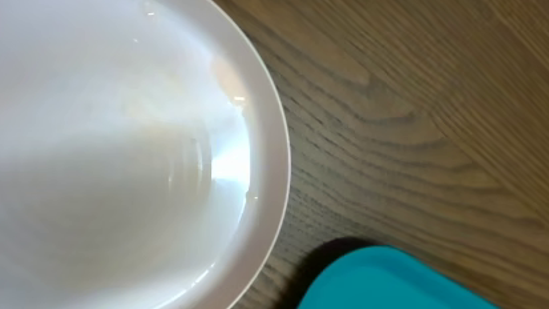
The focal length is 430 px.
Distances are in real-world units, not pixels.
Give me the direct distance from point (77, 52) to point (231, 41). A rough figure will do. Answer: 7 cm
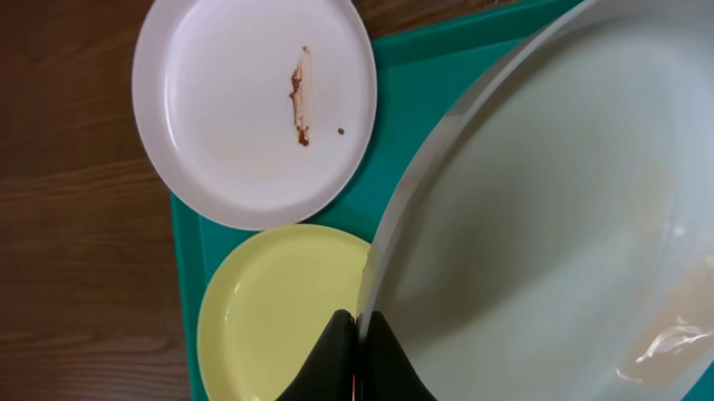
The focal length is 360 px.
Give me the direct distance from point (138, 353) to point (494, 343). A rough figure will do. Answer: 33 cm
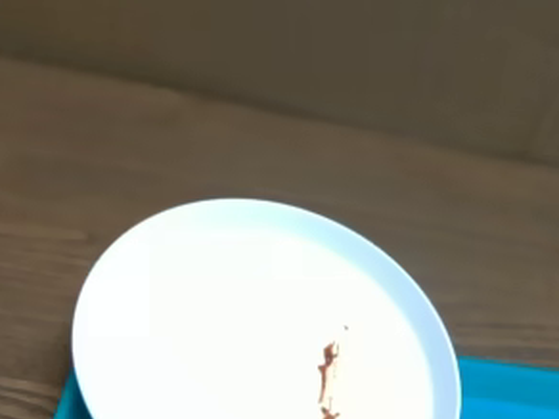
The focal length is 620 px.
Give me the direct distance from point (161, 23) to point (8, 67). A rough figure will do. Answer: 14 cm
